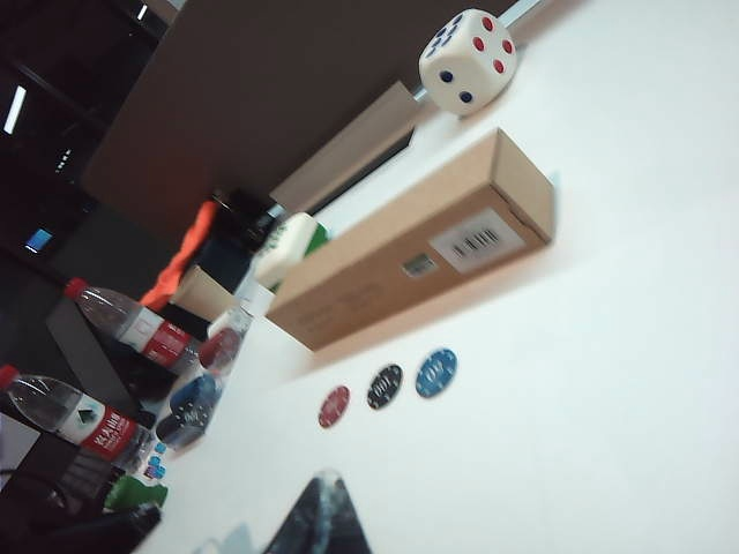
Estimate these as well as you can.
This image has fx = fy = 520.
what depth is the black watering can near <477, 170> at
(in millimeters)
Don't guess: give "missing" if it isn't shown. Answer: missing
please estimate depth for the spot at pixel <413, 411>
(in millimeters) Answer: 367 millimetres.
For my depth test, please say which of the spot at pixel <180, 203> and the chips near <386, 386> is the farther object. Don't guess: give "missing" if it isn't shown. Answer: The spot at pixel <180, 203>.
